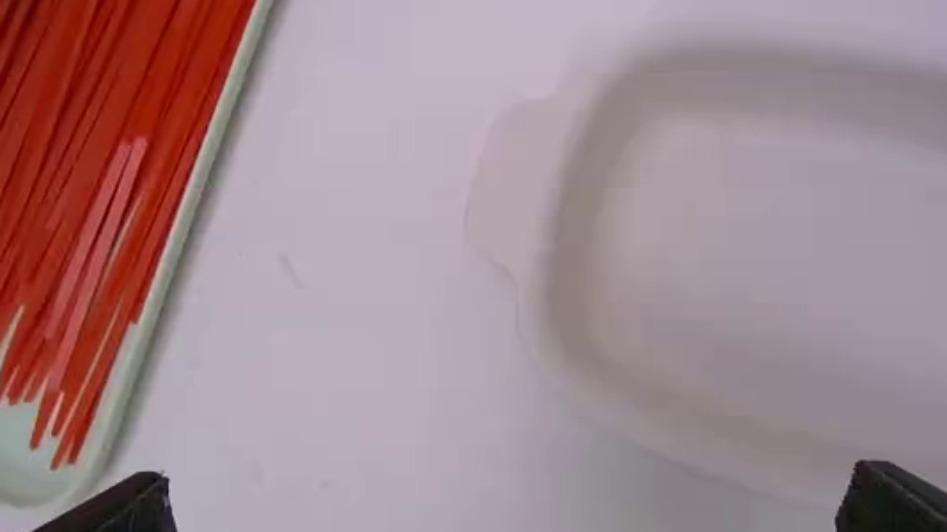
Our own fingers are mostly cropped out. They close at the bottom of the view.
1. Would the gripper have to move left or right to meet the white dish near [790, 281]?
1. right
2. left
1.
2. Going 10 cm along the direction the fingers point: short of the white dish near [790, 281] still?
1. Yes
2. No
1.
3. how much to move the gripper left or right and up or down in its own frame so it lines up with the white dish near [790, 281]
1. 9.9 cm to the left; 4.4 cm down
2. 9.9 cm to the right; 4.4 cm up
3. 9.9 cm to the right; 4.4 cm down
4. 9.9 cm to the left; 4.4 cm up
3.
